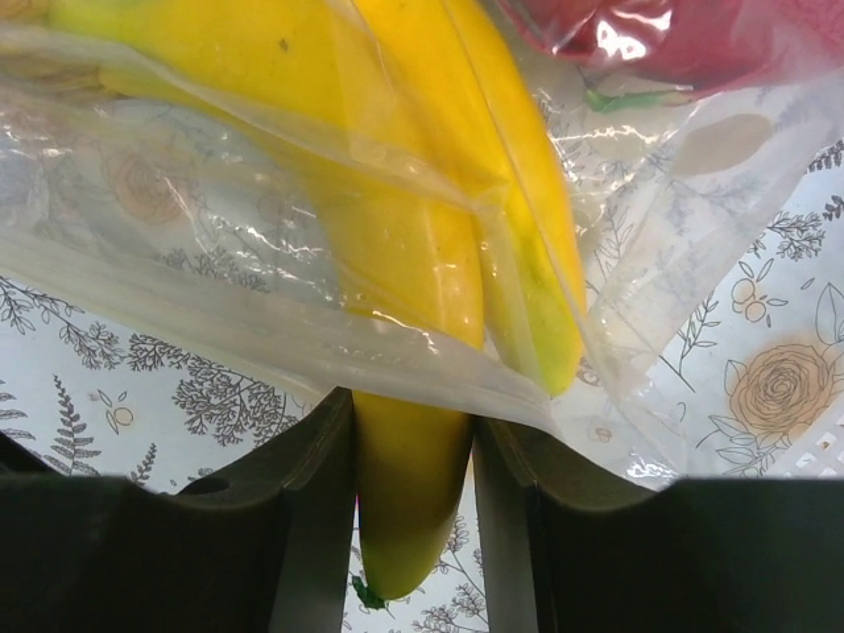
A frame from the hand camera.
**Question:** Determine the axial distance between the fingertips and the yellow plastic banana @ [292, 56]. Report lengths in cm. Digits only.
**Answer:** 3.8

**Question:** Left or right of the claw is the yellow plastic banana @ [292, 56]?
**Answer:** left

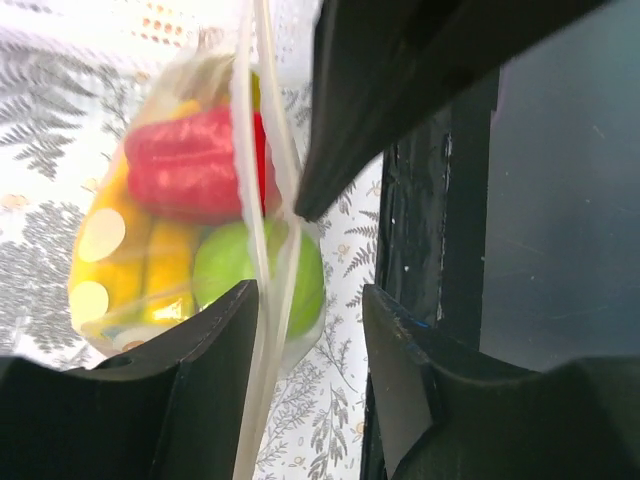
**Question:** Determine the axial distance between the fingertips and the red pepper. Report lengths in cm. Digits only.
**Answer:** 7.9

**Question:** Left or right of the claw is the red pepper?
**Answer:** left

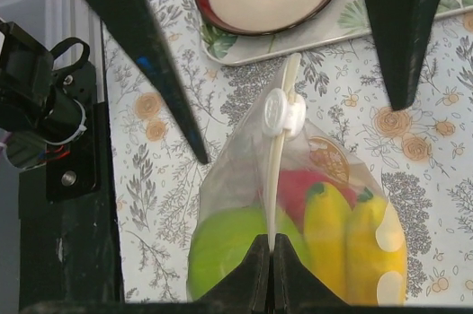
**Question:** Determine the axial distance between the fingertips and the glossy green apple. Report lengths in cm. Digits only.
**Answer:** 2.6

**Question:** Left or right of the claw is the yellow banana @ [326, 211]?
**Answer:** right

